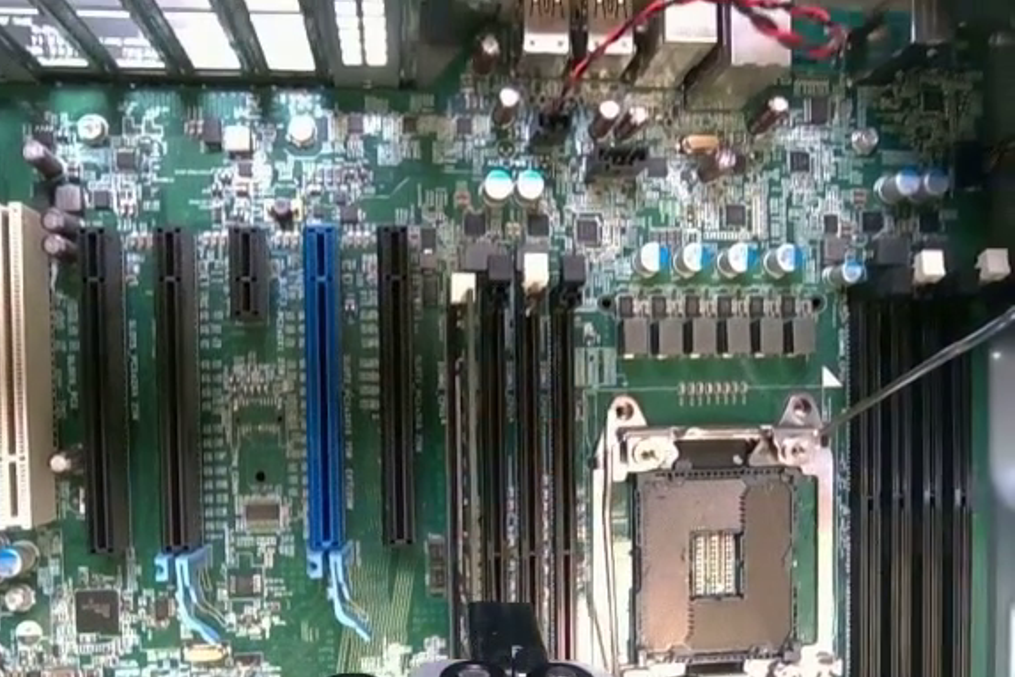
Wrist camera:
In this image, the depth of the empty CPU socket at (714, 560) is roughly 21.1 centimeters.
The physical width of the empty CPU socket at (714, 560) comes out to 4.6 centimeters.
